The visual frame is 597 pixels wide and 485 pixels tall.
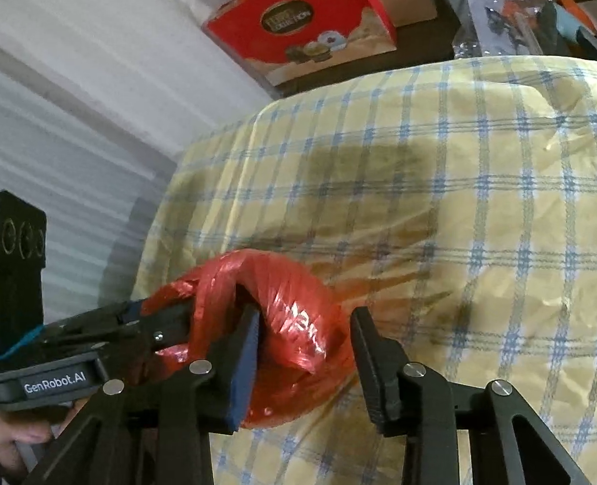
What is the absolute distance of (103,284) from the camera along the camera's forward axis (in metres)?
0.521

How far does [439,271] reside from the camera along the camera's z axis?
155 millimetres

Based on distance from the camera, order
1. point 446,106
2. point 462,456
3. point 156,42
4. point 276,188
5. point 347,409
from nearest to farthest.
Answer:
point 462,456 → point 347,409 → point 446,106 → point 276,188 → point 156,42

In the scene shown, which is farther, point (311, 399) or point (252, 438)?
point (252, 438)

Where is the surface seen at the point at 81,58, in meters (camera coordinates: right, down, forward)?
(-0.322, -0.265, 0.286)

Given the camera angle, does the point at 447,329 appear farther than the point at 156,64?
No

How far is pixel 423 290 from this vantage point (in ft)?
0.513

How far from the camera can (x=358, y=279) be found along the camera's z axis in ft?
0.601

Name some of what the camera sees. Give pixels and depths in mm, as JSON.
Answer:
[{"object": "twine roll", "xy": [299, 315], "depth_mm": 118}]

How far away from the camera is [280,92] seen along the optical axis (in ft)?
2.084

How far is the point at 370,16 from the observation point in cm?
41.0

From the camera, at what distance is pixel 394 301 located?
165 millimetres

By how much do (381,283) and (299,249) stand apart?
6.9 cm

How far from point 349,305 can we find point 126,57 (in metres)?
0.474

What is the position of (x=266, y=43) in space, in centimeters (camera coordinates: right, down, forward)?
(-7.0, -41.5, 51.9)

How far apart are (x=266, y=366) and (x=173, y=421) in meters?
0.063

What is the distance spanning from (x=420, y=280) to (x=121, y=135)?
466 millimetres

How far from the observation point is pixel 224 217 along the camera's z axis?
287mm
